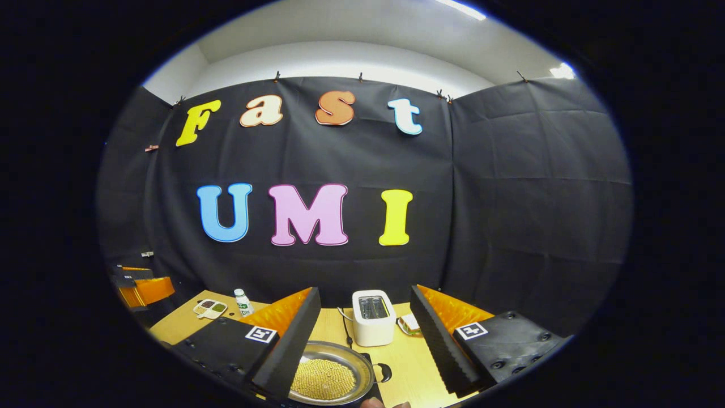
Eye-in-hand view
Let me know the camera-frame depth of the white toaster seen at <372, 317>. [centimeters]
46
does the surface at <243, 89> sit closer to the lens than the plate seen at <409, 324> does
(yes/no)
no
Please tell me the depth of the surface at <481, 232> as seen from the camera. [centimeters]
84
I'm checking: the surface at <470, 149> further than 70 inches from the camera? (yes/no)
no
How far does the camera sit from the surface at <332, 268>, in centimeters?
86
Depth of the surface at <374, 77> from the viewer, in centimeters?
103
